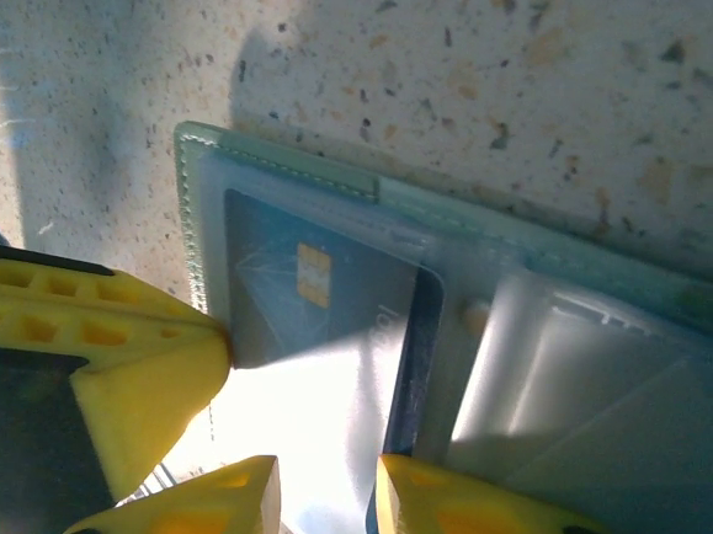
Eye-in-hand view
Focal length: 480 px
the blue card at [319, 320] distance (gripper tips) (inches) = 1.2
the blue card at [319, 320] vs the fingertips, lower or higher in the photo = higher
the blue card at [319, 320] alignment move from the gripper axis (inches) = 0.1 to the left / 1.0 up
